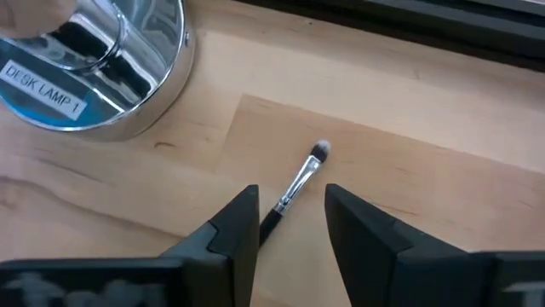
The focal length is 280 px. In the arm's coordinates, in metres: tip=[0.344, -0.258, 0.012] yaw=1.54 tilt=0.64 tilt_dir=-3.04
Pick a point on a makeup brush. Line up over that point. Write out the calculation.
Makeup brush: at (320, 150)
Going straight down, the gripper lands at: (297, 200)
Gap right in the picture ≈ 0.010 m
Gap up in the picture ≈ 0.021 m
Picture right, in the arm's axes = (cos(yaw), sin(yaw)) = (cos(1.54), sin(1.54)) = (0.031, 1.000)
Picture up, in the arm's axes = (-sin(yaw), cos(yaw)) = (-1.000, 0.031)
Move = gap right × picture right + gap up × picture up = 0.010 × (0.031, 1.000) + 0.021 × (-1.000, 0.031) = (-0.021, 0.011) m
New position = tip + move = (0.344, -0.258) + (-0.021, 0.011) = (0.323, -0.247) m
Distance to move = √((-0.021)² + 0.011²) = 0.024 m
Already lined up (within 0.02 m)? 0.024 ≥ 0.02, so no
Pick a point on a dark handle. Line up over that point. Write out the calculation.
Dark handle: at (273, 217)
Going straight down, the gripper lands at: (297, 200)
Gap right in the picture ≈ -0.011 m
Gap up in the picture ≈ -0.007 m
Picture right, in the arm's axes = (cos(yaw), sin(yaw)) = (cos(1.54), sin(1.54)) = (0.031, 1.000)
Picture up, in the arm's axes = (-sin(yaw), cos(yaw)) = (-1.000, 0.031)
Move = gap right × picture right + gap up × picture up = -0.011 × (0.031, 1.000) + (-0.007) × (-1.000, 0.031) = (0.007, -0.011) m
New position = tip + move = (0.344, -0.258) + (0.007, -0.011) = (0.351, -0.269) m
Distance to move = √(0.007² + (-0.011)²) = 0.013 m
Already lined up (within 0.02 m)? 0.013 < 0.02, so yes
